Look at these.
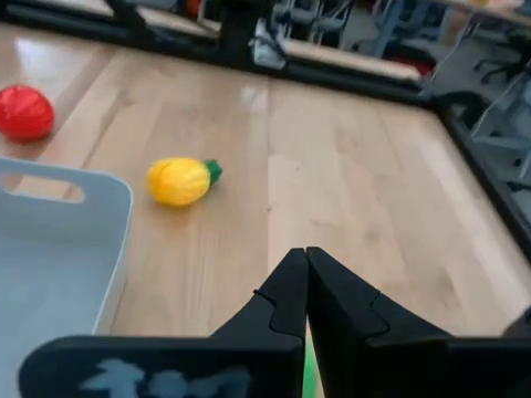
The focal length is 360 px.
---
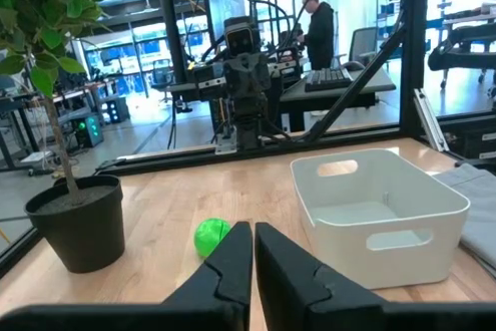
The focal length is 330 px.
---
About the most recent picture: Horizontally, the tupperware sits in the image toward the right.
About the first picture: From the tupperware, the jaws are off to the right as seen in the photo.
